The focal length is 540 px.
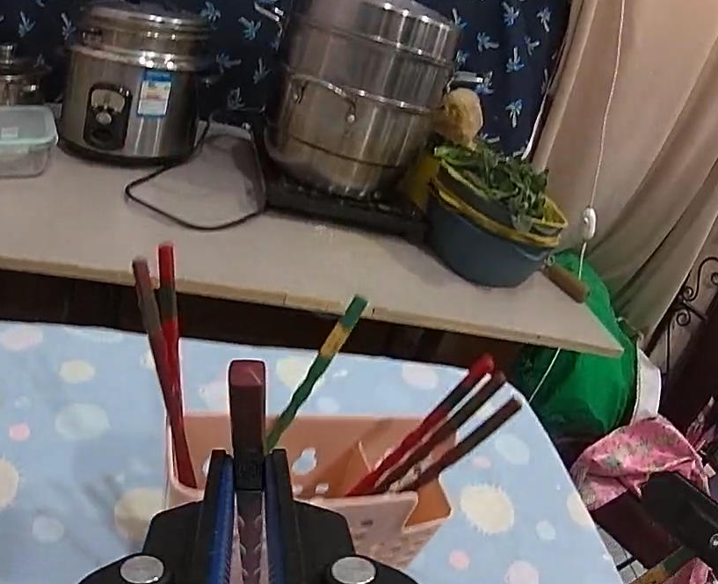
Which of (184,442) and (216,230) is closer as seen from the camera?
(184,442)

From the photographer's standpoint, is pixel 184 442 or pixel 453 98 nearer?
pixel 184 442

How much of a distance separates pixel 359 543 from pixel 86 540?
202 mm

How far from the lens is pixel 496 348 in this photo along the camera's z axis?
93.4 centimetres

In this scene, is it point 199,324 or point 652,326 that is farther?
point 652,326

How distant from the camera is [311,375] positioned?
30.7 centimetres

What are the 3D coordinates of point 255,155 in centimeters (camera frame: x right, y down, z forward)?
(-19.9, -27.4, 104.0)

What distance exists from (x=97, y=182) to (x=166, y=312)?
58.5cm

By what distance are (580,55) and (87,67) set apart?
0.975 m

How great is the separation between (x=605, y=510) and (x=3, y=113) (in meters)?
1.366

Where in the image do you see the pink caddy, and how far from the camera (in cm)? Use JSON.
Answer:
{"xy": [388, 510], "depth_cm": 28.7}

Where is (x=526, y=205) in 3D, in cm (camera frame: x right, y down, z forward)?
(25.3, -12.8, 77.2)

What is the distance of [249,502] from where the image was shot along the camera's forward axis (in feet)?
0.376

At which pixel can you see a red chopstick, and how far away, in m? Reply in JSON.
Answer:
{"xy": [247, 456], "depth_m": 0.114}

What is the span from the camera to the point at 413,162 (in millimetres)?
889

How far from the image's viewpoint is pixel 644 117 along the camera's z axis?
1104mm

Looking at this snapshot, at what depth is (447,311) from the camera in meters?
0.747

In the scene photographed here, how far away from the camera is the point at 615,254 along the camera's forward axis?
1.352 m

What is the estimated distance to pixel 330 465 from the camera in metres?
0.347
